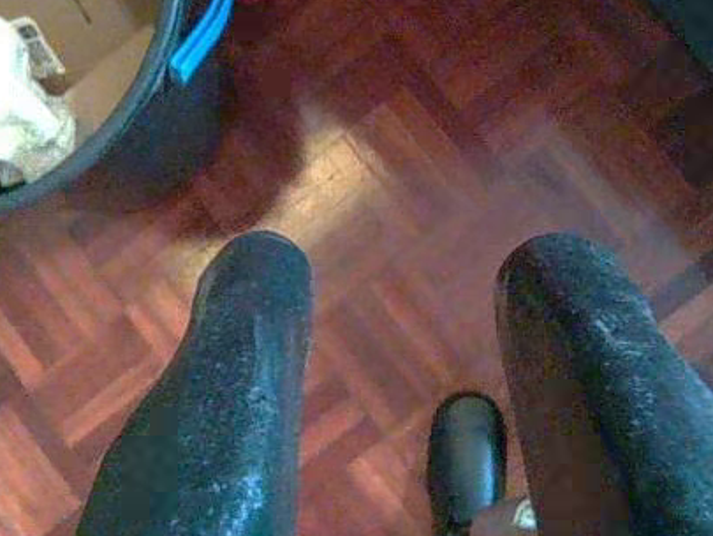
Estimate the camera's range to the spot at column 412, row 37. Its depth is about 672 mm.
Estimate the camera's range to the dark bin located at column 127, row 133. Its depth is about 405 mm.
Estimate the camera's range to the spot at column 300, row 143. Its depth is about 676 mm.
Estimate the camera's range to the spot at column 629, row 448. Its depth is about 62 mm.
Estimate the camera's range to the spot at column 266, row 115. Its depth is about 677 mm.
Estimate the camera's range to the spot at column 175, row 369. Its depth is about 71 mm.
